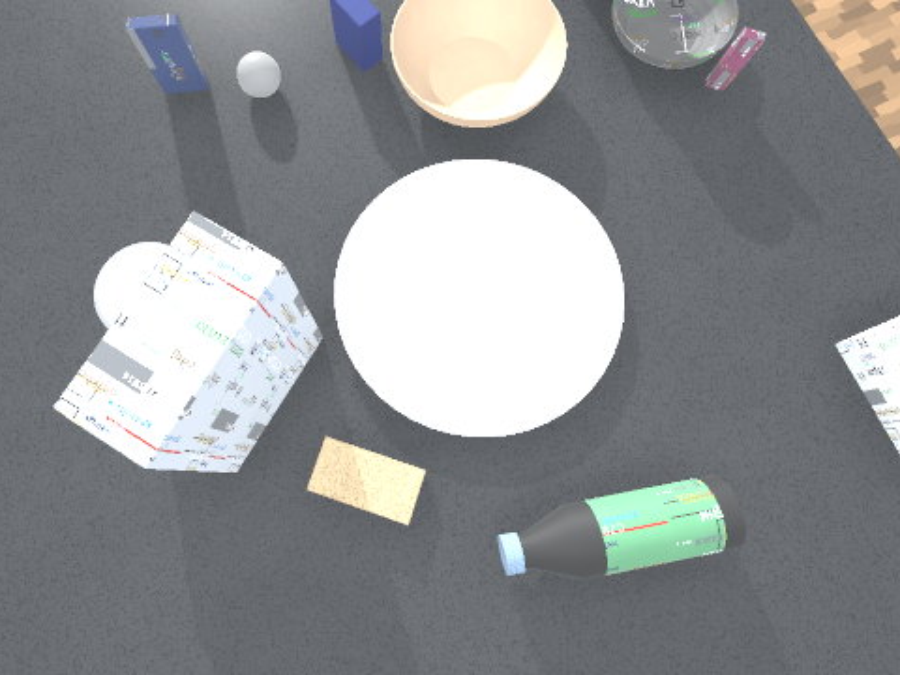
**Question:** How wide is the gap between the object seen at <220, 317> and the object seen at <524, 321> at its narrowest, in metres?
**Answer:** 0.015m

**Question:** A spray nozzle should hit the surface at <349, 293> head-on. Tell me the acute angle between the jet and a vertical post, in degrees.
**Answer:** 28°

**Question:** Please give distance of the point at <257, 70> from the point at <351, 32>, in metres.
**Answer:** 0.091m

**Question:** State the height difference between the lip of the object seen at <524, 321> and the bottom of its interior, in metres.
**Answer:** 0.016m

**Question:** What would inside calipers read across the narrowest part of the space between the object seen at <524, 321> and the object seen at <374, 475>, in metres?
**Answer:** 0.034m

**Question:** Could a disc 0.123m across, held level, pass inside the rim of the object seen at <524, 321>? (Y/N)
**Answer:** Y

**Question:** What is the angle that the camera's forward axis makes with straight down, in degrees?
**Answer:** 13°

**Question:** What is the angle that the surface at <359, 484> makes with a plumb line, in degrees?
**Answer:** 90°

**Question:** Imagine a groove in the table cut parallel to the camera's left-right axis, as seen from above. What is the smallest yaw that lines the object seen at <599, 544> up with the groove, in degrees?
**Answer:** 12°

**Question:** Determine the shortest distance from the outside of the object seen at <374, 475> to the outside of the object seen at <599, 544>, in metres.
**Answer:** 0.068m

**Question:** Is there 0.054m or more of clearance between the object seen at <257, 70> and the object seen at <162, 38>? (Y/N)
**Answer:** N

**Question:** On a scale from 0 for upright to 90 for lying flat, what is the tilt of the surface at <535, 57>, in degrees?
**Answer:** 48°

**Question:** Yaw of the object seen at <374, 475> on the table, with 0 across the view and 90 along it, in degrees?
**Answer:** 18°

